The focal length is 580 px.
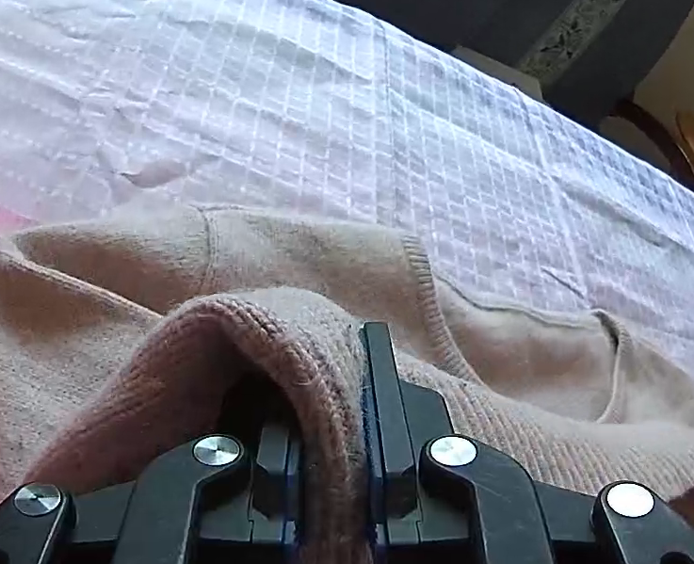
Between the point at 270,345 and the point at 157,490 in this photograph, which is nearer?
the point at 157,490

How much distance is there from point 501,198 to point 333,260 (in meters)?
0.17

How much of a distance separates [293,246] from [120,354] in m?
0.09

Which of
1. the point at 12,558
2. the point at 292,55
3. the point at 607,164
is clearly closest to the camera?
the point at 12,558

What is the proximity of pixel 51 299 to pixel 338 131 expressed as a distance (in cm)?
19.5

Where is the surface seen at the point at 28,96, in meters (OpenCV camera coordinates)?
(-0.138, -0.076, 0.214)

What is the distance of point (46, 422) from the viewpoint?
0.15 meters

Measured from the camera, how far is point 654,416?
0.31 m

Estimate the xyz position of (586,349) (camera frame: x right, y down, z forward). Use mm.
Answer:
(134, 42, 307)

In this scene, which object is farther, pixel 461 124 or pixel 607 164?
pixel 607 164

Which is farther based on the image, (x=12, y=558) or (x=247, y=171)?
(x=247, y=171)

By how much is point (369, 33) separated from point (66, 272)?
30.1 cm

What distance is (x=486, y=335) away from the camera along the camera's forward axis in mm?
267

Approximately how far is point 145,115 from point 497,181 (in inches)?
9.11

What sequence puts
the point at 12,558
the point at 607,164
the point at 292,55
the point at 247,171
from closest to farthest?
the point at 12,558 → the point at 247,171 → the point at 292,55 → the point at 607,164

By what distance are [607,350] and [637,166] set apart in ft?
1.06

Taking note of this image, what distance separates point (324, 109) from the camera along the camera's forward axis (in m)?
0.32

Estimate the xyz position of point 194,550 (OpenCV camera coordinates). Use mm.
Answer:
(-19, 35, 67)

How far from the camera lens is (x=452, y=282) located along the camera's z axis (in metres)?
0.29

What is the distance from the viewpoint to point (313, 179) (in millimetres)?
281

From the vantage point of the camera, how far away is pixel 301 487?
0.290ft

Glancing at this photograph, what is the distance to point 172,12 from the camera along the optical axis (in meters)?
0.29

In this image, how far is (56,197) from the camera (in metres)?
0.20
